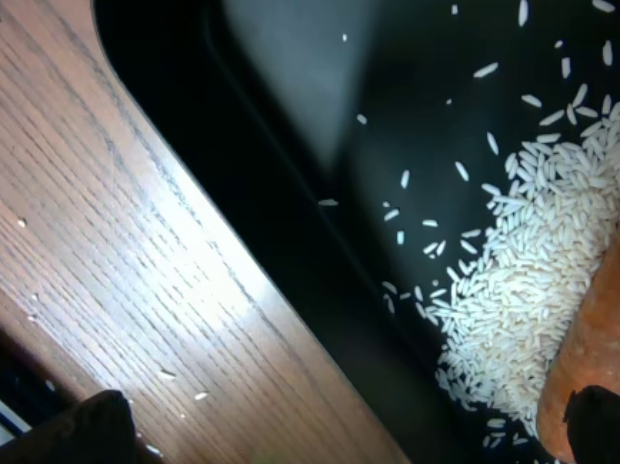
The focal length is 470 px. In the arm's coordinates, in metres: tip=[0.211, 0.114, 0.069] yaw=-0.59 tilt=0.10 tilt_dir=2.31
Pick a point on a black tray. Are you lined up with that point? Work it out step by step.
Black tray: at (249, 80)
Where the gripper would land: (366, 251)
Gap right in the image ≈ -0.039 m
Gap up in the image ≈ 0.057 m
Image right, in the arm's axes = (cos(yaw), sin(yaw)) = (cos(-0.59), sin(-0.59)) = (0.831, -0.556)
Image up, in the arm's axes = (-sin(yaw), cos(yaw)) = (0.556, 0.831)
Move = gap right × image right + gap up × image up = -0.039 × (0.831, -0.556) + 0.057 × (0.556, 0.831) = (-0.001, 0.069) m
New position = tip + move = (0.211, 0.114) + (-0.001, 0.069) = (0.210, 0.183) m
Distance to move = √((-0.001)² + 0.069²) = 0.069 m
Lined up (within 0.02 m)? 0.069 ≥ 0.02, so no
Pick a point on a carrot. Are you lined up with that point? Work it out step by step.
Carrot: at (617, 326)
Where the gripper would land: (366, 251)
Gap right in the image ≈ 0.081 m
Gap up in the image ≈ -0.011 m
Image right, in the arm's axes = (cos(yaw), sin(yaw)) = (cos(-0.59), sin(-0.59)) = (0.831, -0.556)
Image up, in the arm's axes = (-sin(yaw), cos(yaw)) = (0.556, 0.831)
Move = gap right × image right + gap up × image up = 0.081 × (0.831, -0.556) + (-0.011) × (0.556, 0.831) = (0.061, -0.054) m
New position = tip + move = (0.211, 0.114) + (0.061, -0.054) = (0.272, 0.060) m
Distance to move = √(0.061² + (-0.054)²) = 0.081 m
Lined up (within 0.02 m)? 0.081 ≥ 0.02, so no
